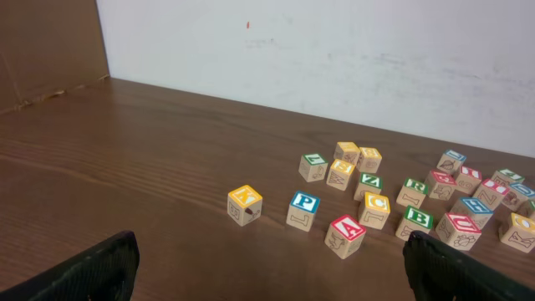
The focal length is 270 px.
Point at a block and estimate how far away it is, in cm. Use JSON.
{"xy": [346, 232], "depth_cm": 28.7}
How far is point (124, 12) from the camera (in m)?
0.604
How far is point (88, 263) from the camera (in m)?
0.071
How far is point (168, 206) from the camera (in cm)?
33.1
